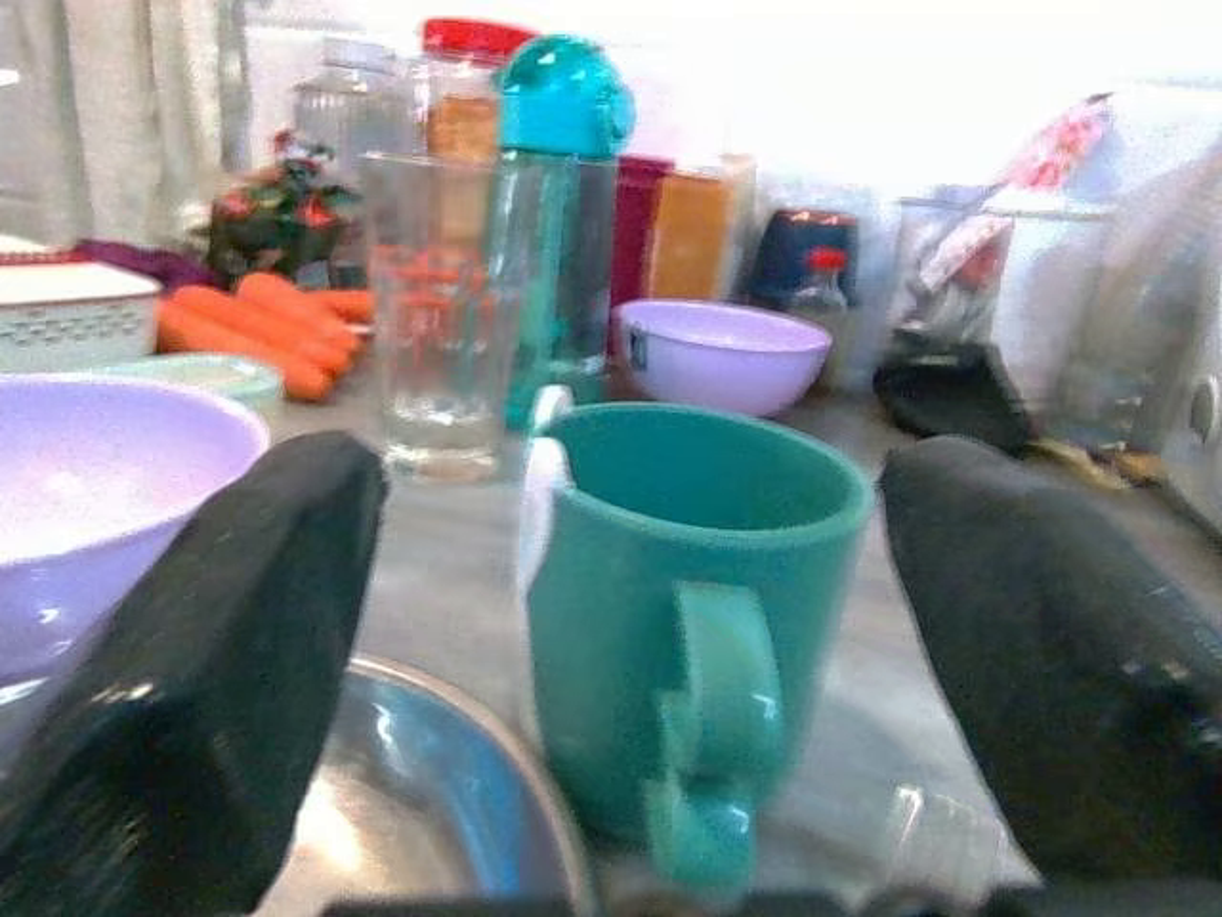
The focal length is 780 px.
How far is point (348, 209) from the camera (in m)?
0.654
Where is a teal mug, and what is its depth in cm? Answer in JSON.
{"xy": [690, 535], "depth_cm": 14.5}
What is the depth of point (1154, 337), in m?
0.521
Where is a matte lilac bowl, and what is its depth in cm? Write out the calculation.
Location: (711, 354)
Edges: (622, 340), (818, 371)
Span in the image = √((818 - 622)² + (371 - 340)²) = 198 px
Actual span ≈ 12.5 cm
Depth = focal length · actual span / span in the image = 780 · 12.5 / 198 = 49.2 cm
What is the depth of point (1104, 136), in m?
0.529
